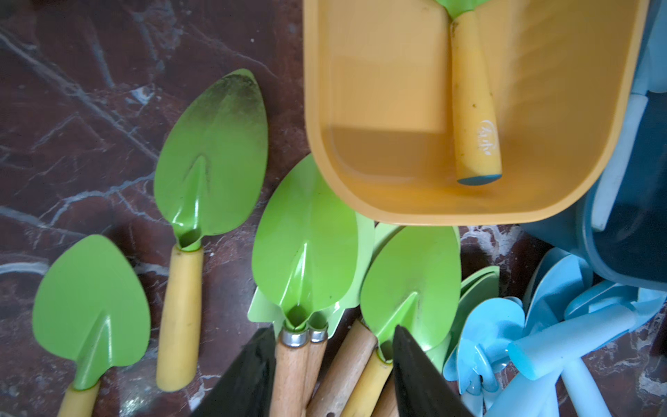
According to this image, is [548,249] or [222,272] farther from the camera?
[548,249]

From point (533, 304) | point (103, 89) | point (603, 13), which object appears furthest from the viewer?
point (533, 304)

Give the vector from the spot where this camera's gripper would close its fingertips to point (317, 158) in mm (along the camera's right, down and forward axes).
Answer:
(-7, -71, 11)

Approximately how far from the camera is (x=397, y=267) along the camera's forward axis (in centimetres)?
17.8

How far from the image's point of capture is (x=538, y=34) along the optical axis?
0.509 feet

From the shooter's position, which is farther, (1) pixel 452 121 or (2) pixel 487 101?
(1) pixel 452 121

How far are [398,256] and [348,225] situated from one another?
1.93 inches

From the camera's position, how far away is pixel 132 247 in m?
0.168

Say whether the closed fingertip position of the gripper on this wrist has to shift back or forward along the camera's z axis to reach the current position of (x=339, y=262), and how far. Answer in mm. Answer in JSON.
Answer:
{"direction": "forward", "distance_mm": 63}

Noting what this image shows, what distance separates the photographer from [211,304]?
7.20 inches

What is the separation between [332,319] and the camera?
18.4 cm

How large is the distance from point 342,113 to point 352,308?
5.80 inches

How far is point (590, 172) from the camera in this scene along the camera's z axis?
12.6cm

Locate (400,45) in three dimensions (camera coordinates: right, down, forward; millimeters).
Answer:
(48, -106, 163)

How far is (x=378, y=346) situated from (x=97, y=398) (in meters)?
0.226

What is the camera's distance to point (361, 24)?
15.7 centimetres

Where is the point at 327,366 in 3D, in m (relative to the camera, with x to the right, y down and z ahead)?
(-0.005, 0.131, 0.204)

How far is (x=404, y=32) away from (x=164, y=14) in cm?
15.5

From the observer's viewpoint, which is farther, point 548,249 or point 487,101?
point 548,249

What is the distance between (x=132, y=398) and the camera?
18.9cm

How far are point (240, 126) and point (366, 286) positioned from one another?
0.140m

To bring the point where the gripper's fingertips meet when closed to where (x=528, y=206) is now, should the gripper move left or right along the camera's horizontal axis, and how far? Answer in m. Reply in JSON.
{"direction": "right", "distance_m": 0.109}

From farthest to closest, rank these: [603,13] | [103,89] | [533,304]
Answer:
[533,304] → [103,89] → [603,13]

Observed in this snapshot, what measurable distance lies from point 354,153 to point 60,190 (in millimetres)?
199

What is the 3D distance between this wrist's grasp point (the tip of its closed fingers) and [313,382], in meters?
0.116

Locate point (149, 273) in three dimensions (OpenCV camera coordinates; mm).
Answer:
(-136, 46, 173)

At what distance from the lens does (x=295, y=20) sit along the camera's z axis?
0.155 metres
